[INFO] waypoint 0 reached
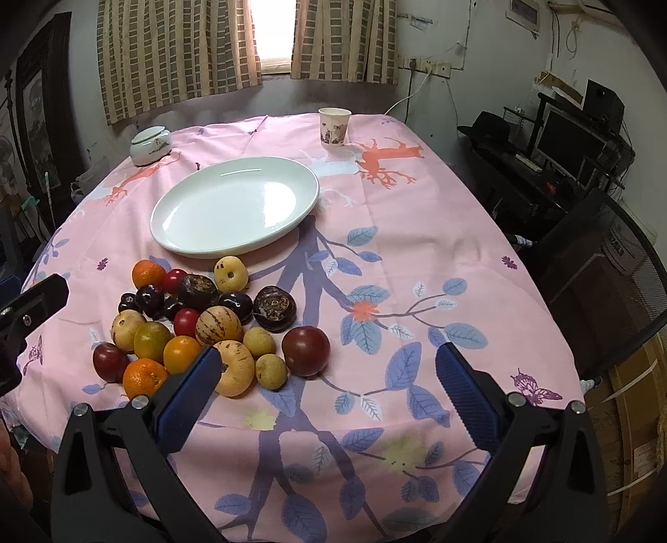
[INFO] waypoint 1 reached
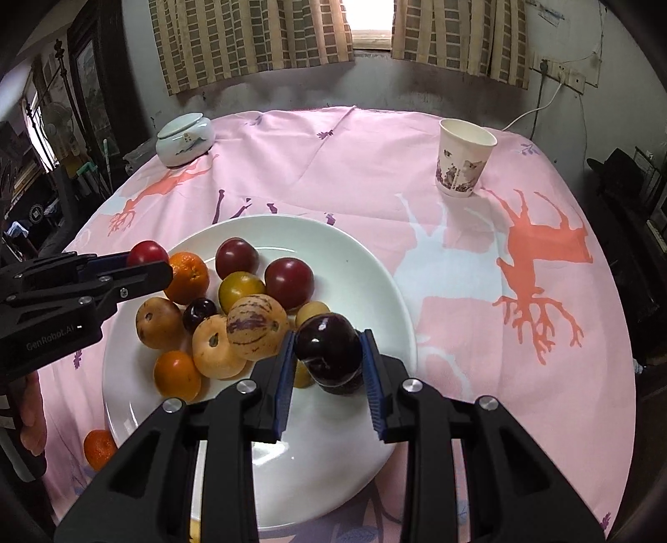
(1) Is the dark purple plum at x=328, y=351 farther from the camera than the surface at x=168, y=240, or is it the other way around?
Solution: surface at x=168, y=240
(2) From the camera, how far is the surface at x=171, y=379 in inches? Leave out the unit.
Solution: 5.4
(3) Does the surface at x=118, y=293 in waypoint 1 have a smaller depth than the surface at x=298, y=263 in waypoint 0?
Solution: yes
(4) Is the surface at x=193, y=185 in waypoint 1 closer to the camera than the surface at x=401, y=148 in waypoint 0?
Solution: yes
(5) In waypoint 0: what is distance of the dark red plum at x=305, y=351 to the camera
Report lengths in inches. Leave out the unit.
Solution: 7.4
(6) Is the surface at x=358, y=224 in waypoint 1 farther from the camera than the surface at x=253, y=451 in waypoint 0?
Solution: yes
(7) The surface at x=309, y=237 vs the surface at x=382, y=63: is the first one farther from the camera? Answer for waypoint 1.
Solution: no
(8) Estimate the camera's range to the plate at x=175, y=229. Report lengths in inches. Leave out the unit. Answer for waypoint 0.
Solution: 12.6
